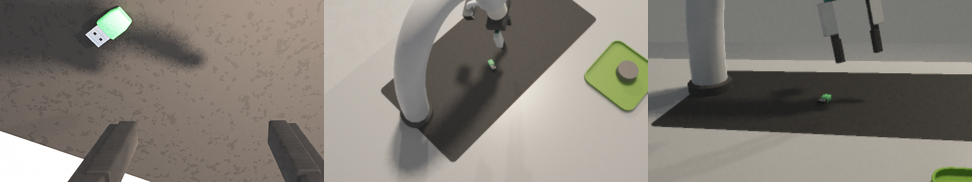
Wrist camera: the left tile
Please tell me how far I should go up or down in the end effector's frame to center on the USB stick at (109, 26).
Up by 2 inches

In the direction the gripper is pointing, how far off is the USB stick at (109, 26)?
2 inches

